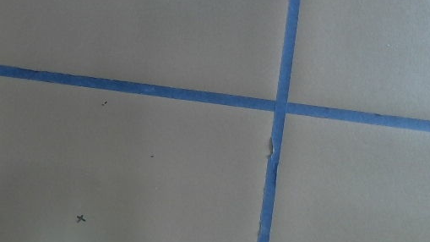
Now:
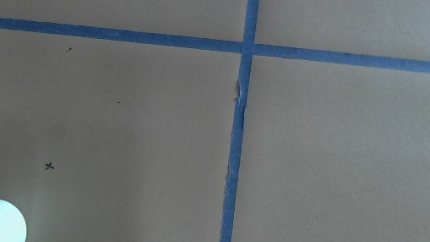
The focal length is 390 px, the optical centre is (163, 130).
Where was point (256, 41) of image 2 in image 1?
[289, 100]
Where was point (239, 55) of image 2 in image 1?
[272, 113]
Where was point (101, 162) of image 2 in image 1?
[133, 216]
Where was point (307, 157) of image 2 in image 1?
[338, 216]
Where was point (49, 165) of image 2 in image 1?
[81, 218]
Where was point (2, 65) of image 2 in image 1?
[37, 117]
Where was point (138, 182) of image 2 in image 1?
[169, 237]
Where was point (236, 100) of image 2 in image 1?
[268, 157]
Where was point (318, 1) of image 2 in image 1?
[349, 62]
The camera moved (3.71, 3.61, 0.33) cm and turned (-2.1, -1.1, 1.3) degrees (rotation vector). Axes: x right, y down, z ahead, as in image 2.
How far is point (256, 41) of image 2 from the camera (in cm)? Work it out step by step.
Match in image 1: (289, 100)
Lens distortion: small
With the camera's turn undone = (289, 100) rotated by (2.1, 1.1, -1.3) degrees = (297, 82)
Disparity in x = 297 − 256 = 41 px
Pixels from centre = 297 − 163 = 134 px
Depth = (focal length × move right − pixels from centre × move ahead) ÷ disparity = (390 × 3.71 − 134 × 0.33) ÷ 41 = (1446.9 − 44.22) ÷ 41 = 1402.68 ÷ 41 = 34.2 cm
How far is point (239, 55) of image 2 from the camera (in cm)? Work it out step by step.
Match in image 1: (272, 113)
Lens distortion: small
With the camera's turn undone = (272, 113) rotated by (2.1, 1.1, -1.3) degrees = (280, 96)
Disparity in x = 280 − 239 = 41 px
Pixels from centre = 280 − 163 = 117 px
Depth = (focal length × move right − pixels from centre × move ahead) ÷ disparity = (390 × 3.71 − 117 × 0.33) ÷ 41 = (1446.9 − 38.61) ÷ 41 = 1408.29 ÷ 41 = 34.3 cm
